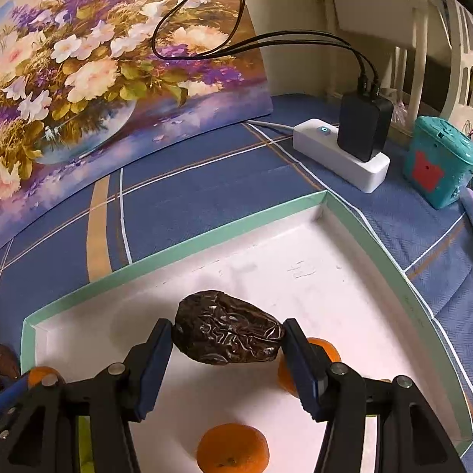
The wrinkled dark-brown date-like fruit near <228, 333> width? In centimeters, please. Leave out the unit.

3.4

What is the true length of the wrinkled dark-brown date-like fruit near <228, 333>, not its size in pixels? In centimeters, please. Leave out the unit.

5.3

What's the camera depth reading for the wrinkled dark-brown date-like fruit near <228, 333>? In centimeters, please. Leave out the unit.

10.5

